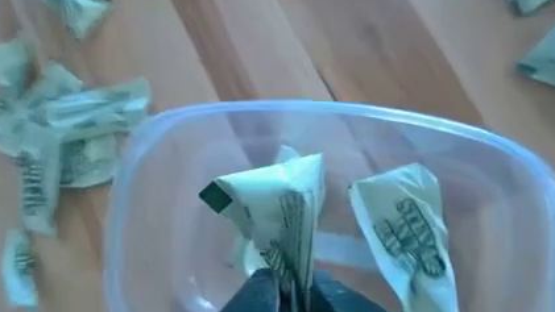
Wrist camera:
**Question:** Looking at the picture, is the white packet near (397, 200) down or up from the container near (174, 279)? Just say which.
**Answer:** up

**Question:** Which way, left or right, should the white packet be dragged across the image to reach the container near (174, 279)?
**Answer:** left

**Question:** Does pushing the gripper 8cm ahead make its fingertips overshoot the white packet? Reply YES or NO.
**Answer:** YES

